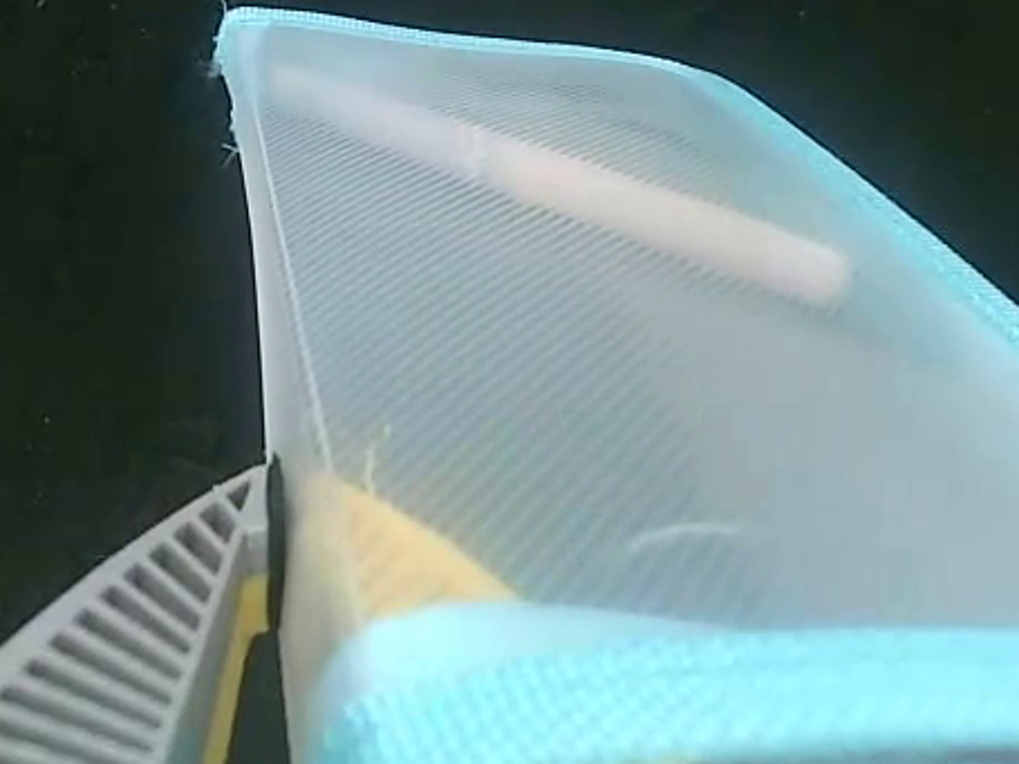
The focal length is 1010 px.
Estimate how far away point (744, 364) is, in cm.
22.7
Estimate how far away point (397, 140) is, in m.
0.26
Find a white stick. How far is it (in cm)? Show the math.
Position in the image: (590, 193)
Endpoints: (277, 89), (849, 284)
Apparent size = sqrt((849 - 277)^2 + (284 - 89)^2) = 604 px
Real size: about 15.4 cm
Depth = focal length * real size / apparent size = 1010 * 15.4 / 604 = 25.8 cm
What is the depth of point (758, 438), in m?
0.21
